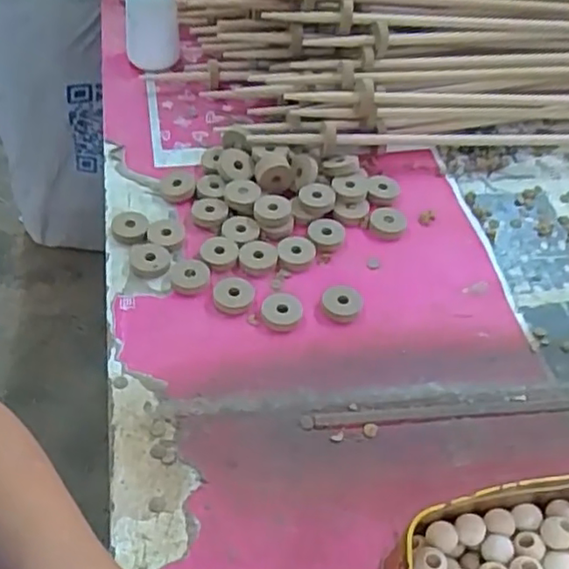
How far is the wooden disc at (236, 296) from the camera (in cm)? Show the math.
Edge pixels: (212, 294), (255, 294)
Real size ≈ 3.8 cm
Size in pixels = 255 − 212 = 43 px
Focal length ≈ 640 px
Depth = focal length × real size / size in pixels = 640 × 3.8 / 43 = 56.6 cm
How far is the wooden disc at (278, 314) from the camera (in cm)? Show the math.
Edge pixels: (260, 311), (302, 311)
Real size ≈ 3.6 cm
Size in pixels = 302 − 260 = 42 px
Depth = focal length × real size / size in pixels = 640 × 3.6 / 42 = 54.9 cm
